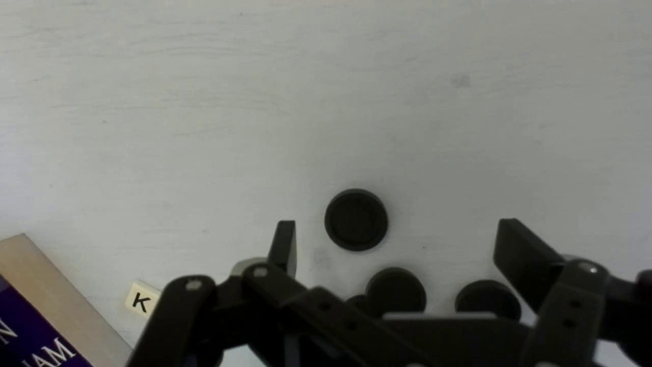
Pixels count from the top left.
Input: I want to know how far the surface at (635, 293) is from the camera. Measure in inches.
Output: 4.3
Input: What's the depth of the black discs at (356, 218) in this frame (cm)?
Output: 18.4
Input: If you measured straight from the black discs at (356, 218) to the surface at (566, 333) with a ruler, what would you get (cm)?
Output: 11.1
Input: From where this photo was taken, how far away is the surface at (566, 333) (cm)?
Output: 8.2
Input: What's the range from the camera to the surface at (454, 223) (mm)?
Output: 184
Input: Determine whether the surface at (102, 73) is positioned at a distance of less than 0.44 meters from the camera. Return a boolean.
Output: True
